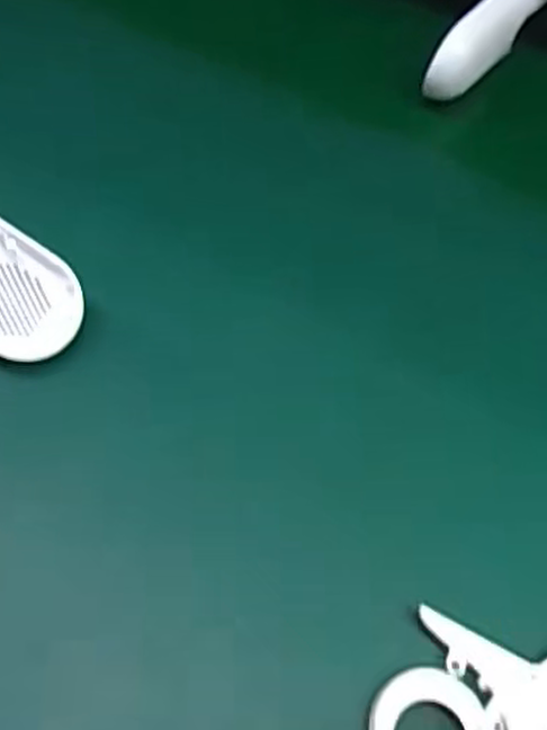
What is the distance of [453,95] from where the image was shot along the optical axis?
493 mm

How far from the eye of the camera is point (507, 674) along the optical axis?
32.0 centimetres

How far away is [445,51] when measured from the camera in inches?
18.23

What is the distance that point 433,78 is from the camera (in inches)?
18.74

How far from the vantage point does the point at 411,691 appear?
0.313m

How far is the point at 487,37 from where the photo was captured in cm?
48.3

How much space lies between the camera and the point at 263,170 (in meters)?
0.515

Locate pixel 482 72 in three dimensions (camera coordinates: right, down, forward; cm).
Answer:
(12.9, -18.3, 49.6)

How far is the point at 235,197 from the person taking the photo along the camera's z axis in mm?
512

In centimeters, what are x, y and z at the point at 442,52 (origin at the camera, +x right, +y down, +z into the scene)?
(9.9, -18.3, 46.4)

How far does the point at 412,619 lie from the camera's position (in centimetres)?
33.5
